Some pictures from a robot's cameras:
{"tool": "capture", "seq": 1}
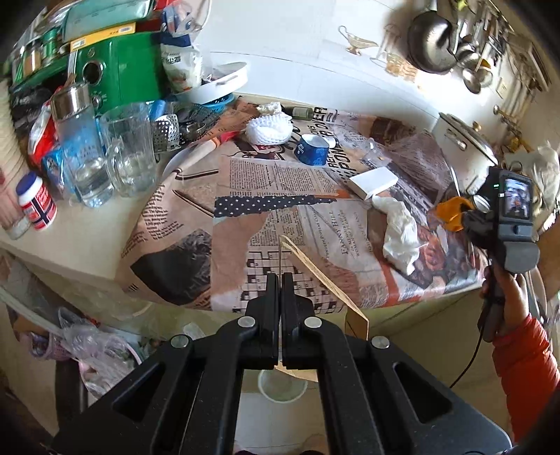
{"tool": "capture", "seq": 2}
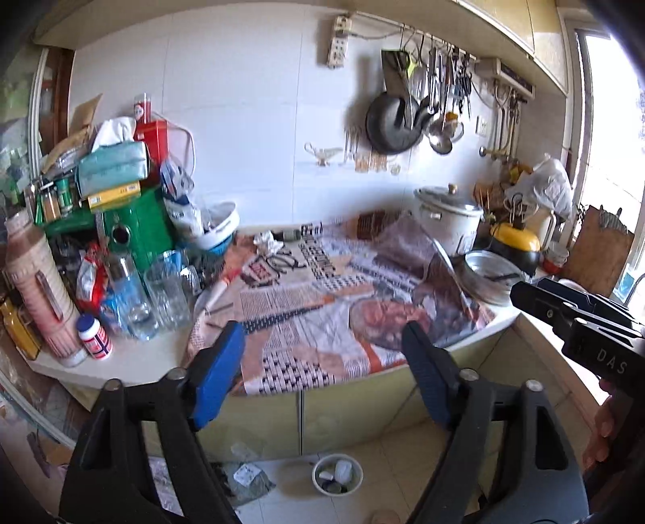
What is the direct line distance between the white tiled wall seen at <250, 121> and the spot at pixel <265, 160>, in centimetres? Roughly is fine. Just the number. 13
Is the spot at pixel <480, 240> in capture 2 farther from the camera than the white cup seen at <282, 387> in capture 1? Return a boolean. True
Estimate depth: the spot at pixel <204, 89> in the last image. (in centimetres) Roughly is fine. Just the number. 54
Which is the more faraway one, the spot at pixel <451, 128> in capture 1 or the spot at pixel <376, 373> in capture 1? spot at pixel <451, 128> in capture 1
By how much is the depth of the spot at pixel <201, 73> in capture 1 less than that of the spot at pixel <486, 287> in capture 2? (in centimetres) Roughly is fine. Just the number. 23
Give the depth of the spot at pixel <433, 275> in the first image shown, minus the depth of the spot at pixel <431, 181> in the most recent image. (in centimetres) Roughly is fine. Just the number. -60
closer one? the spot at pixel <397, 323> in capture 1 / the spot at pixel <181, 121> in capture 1 spot at pixel <181, 121> in capture 1
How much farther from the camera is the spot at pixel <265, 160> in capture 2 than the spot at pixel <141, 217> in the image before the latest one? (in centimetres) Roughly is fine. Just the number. 48
